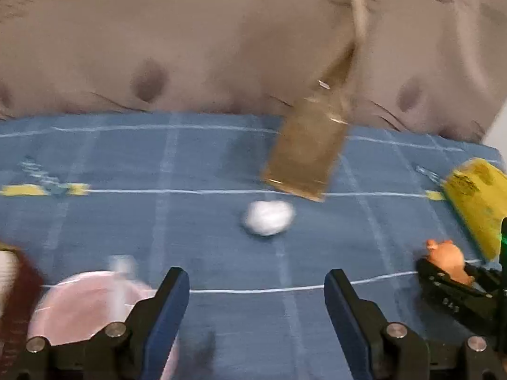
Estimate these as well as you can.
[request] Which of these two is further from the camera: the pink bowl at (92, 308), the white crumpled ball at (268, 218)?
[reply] The white crumpled ball
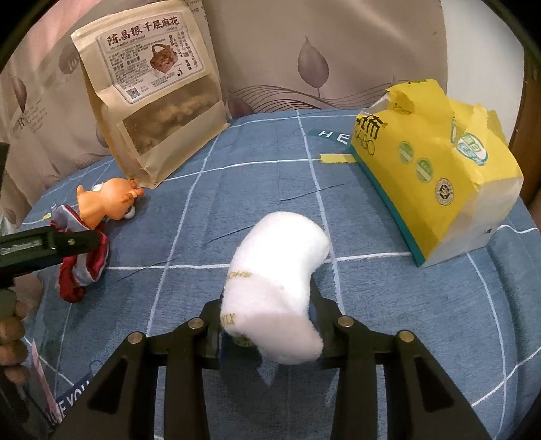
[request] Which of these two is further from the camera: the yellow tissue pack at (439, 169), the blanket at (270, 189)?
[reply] The blanket
